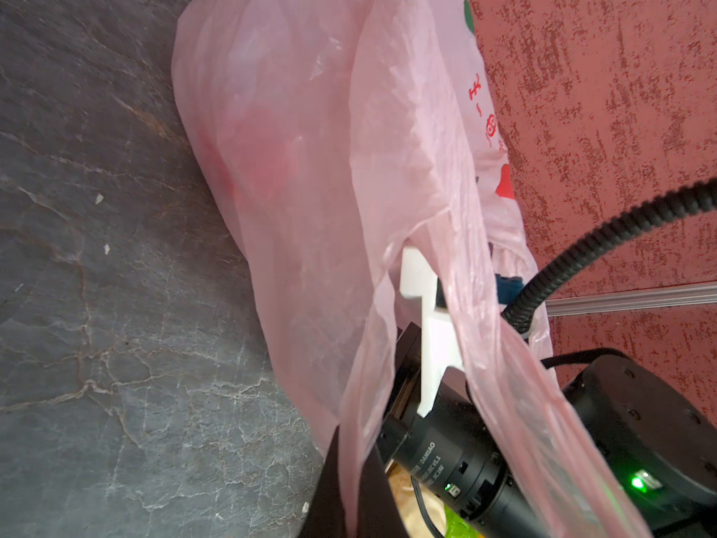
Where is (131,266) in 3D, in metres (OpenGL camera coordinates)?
(-0.143, 0.001, -0.188)

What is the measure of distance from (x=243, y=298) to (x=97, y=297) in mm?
90

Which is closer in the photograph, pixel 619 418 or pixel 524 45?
pixel 619 418

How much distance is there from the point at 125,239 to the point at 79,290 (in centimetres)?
3.7

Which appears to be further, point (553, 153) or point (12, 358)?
point (553, 153)

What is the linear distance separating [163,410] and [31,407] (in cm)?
6.1

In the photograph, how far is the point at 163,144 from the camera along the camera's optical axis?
0.215 meters

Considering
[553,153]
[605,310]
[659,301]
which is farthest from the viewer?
[605,310]

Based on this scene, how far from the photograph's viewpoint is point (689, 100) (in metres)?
0.409

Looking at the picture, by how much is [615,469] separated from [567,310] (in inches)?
33.98

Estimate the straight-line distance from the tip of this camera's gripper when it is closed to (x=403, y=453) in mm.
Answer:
100

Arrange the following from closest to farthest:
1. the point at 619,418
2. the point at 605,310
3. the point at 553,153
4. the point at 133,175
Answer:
the point at 619,418, the point at 133,175, the point at 553,153, the point at 605,310

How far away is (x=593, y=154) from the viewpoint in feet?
1.640

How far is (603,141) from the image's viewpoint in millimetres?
478

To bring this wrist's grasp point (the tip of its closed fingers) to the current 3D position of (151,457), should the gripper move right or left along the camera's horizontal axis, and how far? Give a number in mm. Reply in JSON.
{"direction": "left", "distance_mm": 122}

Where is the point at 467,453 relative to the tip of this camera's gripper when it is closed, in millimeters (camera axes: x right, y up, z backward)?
(64, -47, -77)

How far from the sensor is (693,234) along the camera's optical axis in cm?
58.7

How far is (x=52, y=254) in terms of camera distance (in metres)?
0.162

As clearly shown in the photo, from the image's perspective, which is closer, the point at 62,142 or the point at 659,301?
the point at 62,142

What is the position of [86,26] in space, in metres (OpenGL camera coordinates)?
(-0.176, 0.146, -0.191)

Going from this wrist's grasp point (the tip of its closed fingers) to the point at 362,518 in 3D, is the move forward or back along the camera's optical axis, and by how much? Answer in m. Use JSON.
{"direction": "back", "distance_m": 0.032}

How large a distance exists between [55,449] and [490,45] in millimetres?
561

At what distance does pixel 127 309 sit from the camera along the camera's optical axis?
0.183 meters

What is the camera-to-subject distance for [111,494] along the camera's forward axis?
16.4 cm

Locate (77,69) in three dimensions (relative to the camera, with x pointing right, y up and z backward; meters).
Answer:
(-0.174, 0.116, -0.183)

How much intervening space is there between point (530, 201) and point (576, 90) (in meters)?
0.210

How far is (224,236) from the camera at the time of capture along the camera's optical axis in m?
0.237
